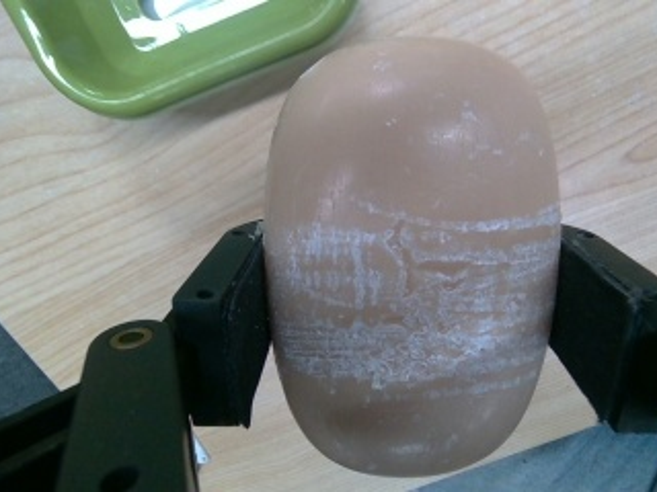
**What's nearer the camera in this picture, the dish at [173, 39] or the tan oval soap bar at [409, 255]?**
the tan oval soap bar

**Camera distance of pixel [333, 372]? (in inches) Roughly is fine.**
around 3 in

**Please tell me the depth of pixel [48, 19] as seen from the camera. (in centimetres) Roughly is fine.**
around 13 cm

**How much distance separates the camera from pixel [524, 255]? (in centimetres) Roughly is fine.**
around 7 cm

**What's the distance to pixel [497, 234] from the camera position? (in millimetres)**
around 68 mm

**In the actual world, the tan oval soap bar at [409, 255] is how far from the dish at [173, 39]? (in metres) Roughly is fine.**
around 0.12 m

